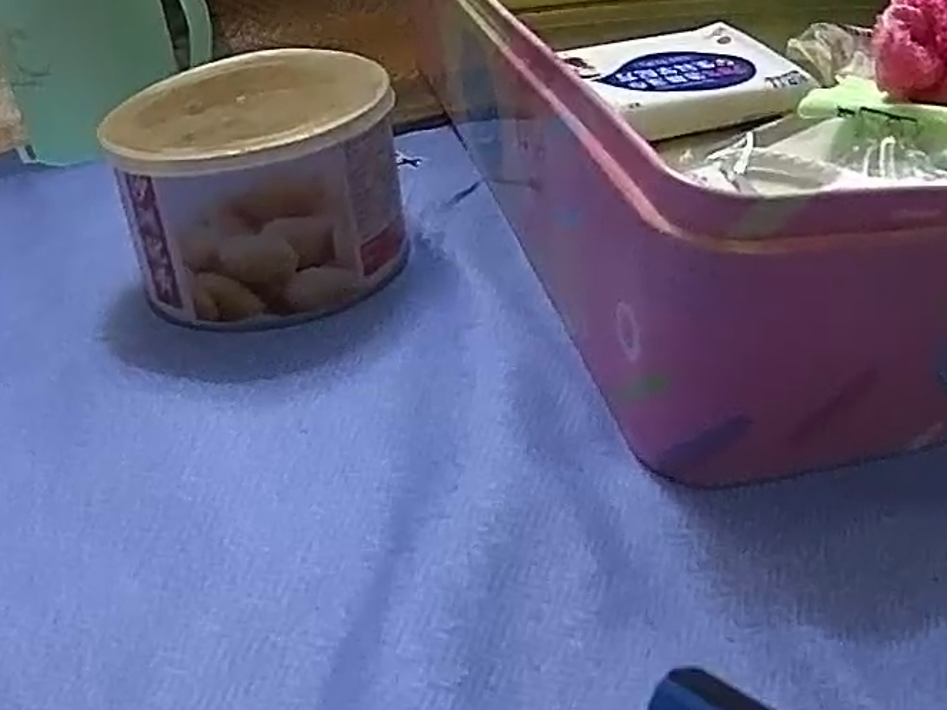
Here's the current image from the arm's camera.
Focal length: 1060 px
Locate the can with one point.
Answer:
<252, 200>
